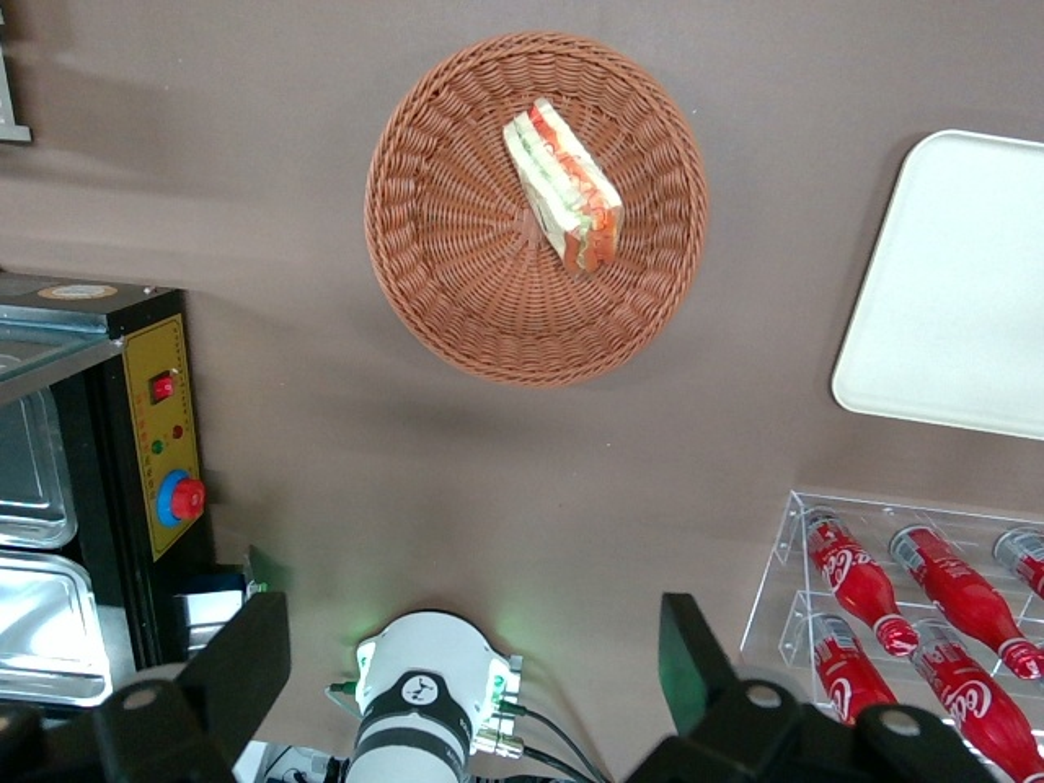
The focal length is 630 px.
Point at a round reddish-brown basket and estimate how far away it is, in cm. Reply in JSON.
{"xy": [457, 278], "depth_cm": 60.4}
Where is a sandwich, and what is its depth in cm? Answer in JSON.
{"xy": [563, 183], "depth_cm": 48.0}
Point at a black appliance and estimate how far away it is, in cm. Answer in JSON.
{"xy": [98, 424], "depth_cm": 53.3}
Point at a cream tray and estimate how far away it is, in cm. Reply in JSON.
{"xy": [963, 296], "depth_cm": 59.8}
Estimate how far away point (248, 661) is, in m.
0.128
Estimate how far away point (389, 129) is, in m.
0.520
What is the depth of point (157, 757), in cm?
8.7
